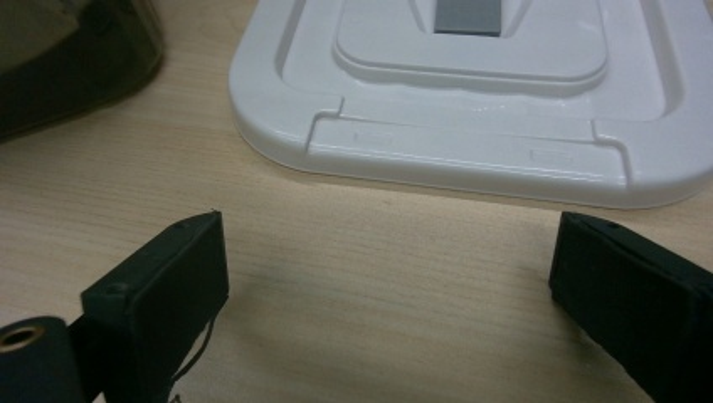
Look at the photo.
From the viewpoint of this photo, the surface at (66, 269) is 11cm away.
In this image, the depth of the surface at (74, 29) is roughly 12cm.
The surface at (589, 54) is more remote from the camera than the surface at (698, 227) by 2cm.
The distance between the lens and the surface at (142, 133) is 14cm.
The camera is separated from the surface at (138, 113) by 14cm.
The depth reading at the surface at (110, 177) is 13cm.
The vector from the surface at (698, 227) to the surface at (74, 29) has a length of 21cm.
